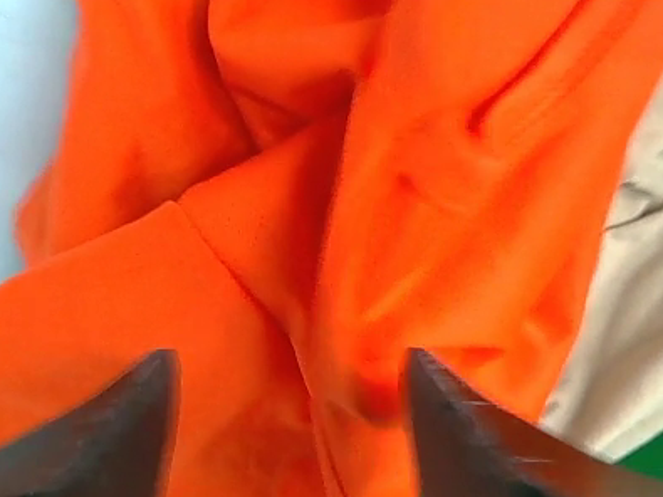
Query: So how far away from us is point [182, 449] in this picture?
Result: ~183 mm
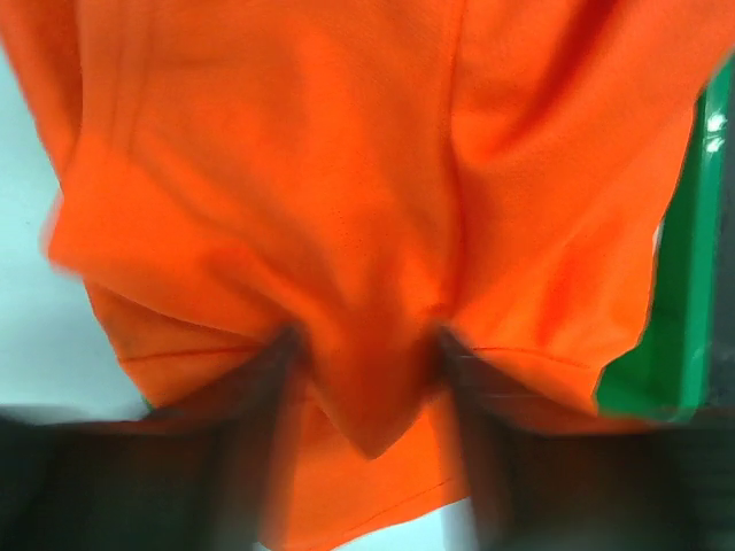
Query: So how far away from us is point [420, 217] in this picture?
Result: ~139 mm
